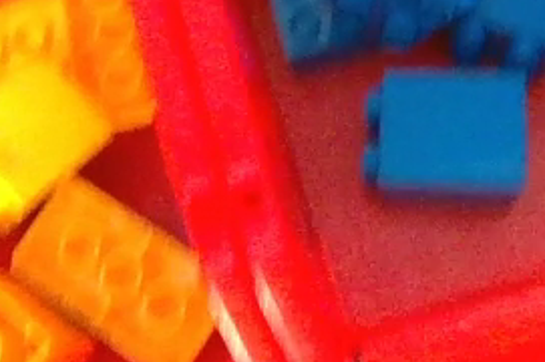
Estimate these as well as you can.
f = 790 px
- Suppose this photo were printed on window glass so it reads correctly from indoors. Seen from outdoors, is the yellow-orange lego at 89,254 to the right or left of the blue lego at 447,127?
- right
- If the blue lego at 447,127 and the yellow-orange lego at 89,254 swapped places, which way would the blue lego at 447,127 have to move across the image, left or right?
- left
